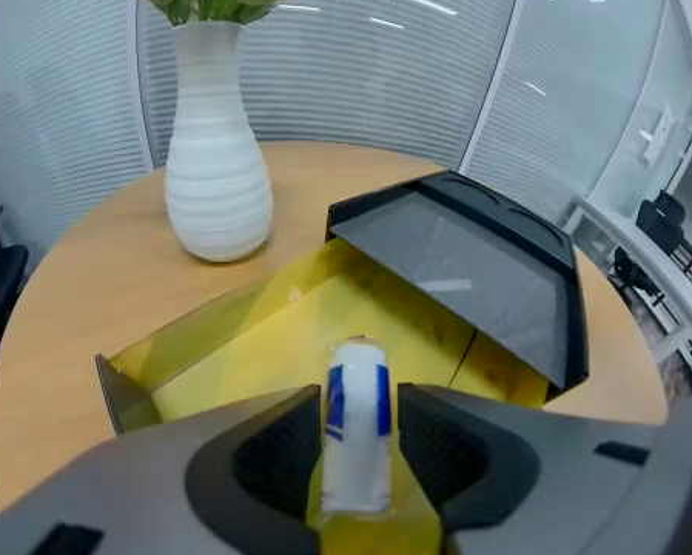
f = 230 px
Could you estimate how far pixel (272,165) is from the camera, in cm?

The camera is 43.4cm from pixel (272,165).

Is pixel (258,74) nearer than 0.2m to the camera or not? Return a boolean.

False

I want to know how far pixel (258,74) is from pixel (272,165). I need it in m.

Best guess: 0.344m.

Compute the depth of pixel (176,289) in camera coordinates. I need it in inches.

Depth: 7.3in.

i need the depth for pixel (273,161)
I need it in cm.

Around 46.0cm.

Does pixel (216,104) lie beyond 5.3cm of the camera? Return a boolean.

True

